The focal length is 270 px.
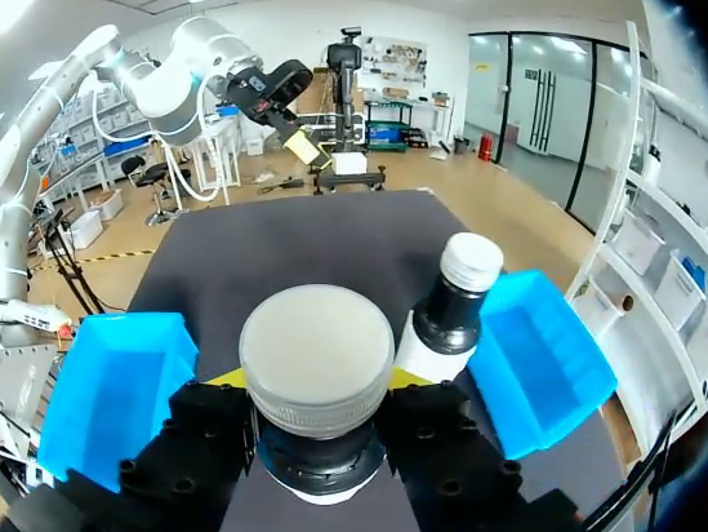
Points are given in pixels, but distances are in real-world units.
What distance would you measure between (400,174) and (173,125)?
9.701ft

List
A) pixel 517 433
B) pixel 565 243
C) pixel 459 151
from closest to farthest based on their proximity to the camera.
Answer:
pixel 517 433, pixel 565 243, pixel 459 151

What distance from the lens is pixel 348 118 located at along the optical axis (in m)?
2.356

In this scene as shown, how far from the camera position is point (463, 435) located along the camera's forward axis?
0.064 metres

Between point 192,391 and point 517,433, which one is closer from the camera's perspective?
point 192,391

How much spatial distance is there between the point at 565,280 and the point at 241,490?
7.364 feet

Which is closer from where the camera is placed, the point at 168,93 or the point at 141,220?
the point at 168,93

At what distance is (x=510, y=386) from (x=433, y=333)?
0.130 metres

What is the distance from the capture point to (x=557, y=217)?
2510 mm

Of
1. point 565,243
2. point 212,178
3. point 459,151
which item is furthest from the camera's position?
point 459,151

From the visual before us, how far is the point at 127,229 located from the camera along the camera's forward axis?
195.1cm

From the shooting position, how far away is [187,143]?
0.429 meters

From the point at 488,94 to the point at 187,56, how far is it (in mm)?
5259

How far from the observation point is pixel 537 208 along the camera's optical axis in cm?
263.4

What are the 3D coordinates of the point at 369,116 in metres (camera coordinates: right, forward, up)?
(0.275, 3.759, 2.290)

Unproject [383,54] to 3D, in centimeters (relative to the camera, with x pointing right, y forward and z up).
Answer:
(57.9, 355.3, 352.6)

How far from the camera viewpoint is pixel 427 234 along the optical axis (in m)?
0.555

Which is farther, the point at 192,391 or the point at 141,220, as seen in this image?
the point at 141,220

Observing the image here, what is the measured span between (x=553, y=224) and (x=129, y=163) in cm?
440.9

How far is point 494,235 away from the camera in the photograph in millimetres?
2106

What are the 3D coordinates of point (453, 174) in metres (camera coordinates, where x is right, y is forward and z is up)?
(1.281, 3.193, 1.152)

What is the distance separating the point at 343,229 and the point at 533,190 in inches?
147.26

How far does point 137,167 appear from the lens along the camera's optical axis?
1918 millimetres
